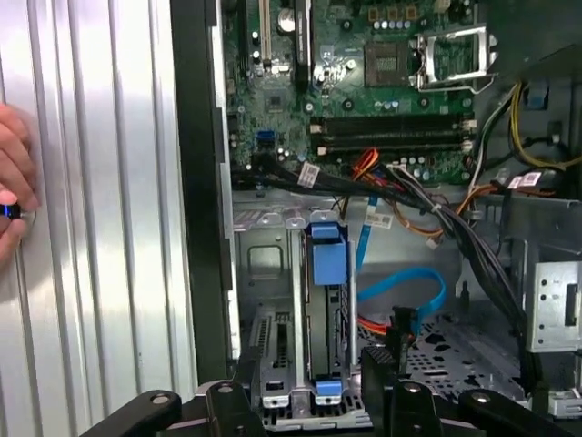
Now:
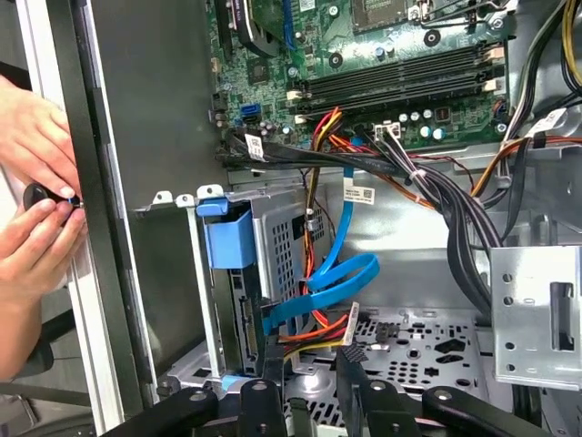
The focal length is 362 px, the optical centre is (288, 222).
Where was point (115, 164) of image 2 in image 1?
[226, 182]
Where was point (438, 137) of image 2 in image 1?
[426, 177]
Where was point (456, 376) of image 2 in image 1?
[457, 359]
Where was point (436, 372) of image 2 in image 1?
[442, 358]
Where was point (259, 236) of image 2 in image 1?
[354, 256]
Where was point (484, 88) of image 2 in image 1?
[462, 147]
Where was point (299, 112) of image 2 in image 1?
[321, 145]
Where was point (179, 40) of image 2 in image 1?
hidden
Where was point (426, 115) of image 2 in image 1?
[420, 160]
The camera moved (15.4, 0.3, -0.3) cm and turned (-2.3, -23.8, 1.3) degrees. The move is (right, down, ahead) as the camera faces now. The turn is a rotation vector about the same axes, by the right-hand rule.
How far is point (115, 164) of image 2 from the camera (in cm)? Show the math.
Match in image 1: (226, 182)
Lens distortion: small
With the camera's turn undone = (226, 182) rotated by (2.3, 23.8, -1.3) degrees = (378, 166)
Parallax in x = 378 - 115 = 263 px
Pixels from centre = 378 - 288 = 90 px
Depth = (focal length * move right - pixels from centre * move ahead) / parallax = (362 * 15.4 - 90 * (-0.3)) / 263 = (5574.8 - (-27)) / 263 = 5601.8 / 263 = 21.3 cm
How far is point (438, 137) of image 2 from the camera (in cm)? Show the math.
Match in image 1: (426, 177)
Lens distortion: small
With the camera's turn undone = (426, 177) rotated by (2.3, 23.8, -1.3) degrees = (646, 139)
Parallax in x = 646 - 438 = 208 px
Pixels from centre = 646 - 288 = 358 px
Depth = (focal length * move right - pixels from centre * move ahead) / parallax = (362 * 15.4 - 358 * (-0.3)) / 208 = (5574.8 - (-107.4)) / 208 = 5682.2 / 208 = 27.3 cm
